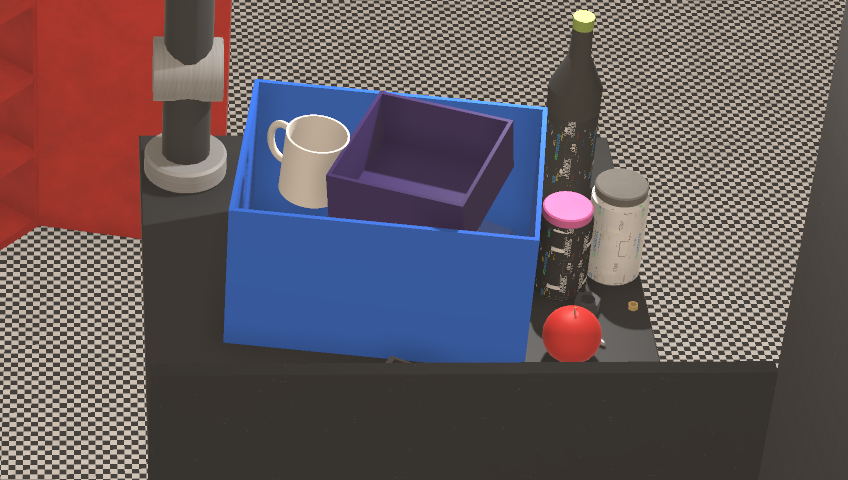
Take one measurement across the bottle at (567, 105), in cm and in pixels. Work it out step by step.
Actual size: about 7.5 cm
Edge pixels: (546, 103), (599, 110)
Size in the image = sqrt((599 - 546)^2 + (110 - 103)^2) = 53 px
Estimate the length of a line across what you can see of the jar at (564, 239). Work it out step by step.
Actual size: about 15.1 cm
Edge pixels: (559, 300), (569, 192)
Size in the image = sqrt((569 - 559)^2 + (300 - 192)^2) = 108 px
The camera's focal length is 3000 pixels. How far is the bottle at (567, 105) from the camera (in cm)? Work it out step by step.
Depth = focal length * actual size / size in the image = 3000 * 7.5 / 53 = 424.5 cm
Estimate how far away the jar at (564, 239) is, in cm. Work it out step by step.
Depth = focal length * actual size / size in the image = 3000 * 15.1 / 108 = 419.4 cm
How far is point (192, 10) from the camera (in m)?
4.077
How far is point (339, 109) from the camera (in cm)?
409.8
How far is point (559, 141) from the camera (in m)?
4.205
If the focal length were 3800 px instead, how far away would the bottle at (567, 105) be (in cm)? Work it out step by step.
Depth = focal length * actual size / size in the image = 3800 * 7.5 / 53 = 537.7 cm
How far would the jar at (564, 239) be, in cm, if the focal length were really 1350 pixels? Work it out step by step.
Depth = focal length * actual size / size in the image = 1350 * 15.1 / 108 = 188.8 cm
